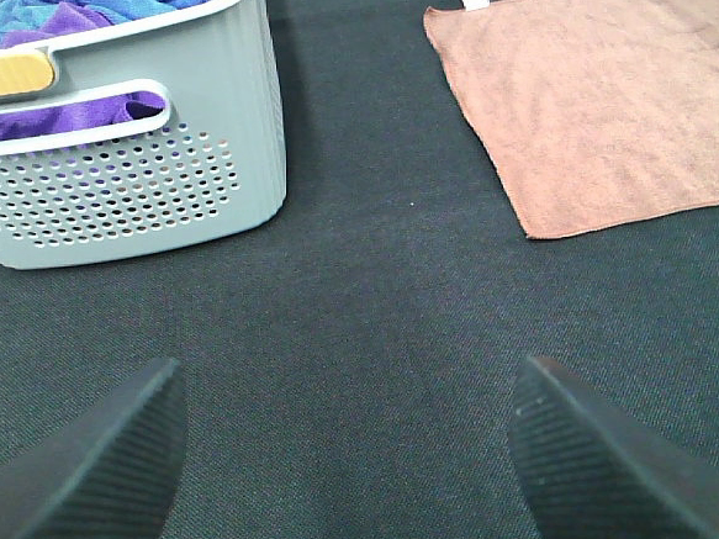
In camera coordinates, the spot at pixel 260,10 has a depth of 15 inches.
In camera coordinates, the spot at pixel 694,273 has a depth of 17 inches.
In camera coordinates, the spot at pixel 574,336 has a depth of 16 inches.
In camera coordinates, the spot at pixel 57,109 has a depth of 17 inches.
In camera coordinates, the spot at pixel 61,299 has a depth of 17 inches.
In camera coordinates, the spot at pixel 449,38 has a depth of 24 inches.
